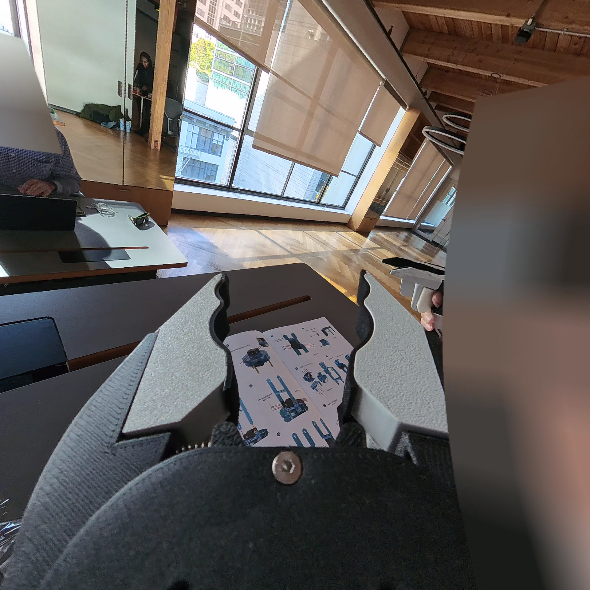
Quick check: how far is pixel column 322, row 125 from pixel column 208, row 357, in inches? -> 196.7 in
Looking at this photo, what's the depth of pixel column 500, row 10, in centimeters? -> 251.9 cm
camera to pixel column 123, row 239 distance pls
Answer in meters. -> 1.328 m
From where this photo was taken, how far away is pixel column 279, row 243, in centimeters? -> 386.8 cm
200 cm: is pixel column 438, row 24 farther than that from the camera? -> yes
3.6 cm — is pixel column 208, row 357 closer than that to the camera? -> no
